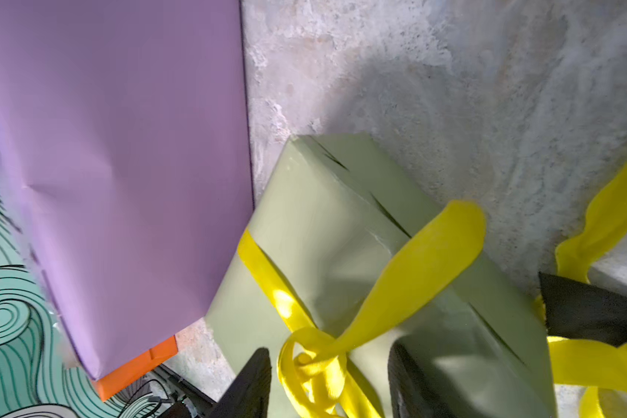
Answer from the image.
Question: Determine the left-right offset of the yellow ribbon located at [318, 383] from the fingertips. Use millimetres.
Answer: Left by 3 mm.

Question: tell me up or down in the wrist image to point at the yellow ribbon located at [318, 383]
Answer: Down.

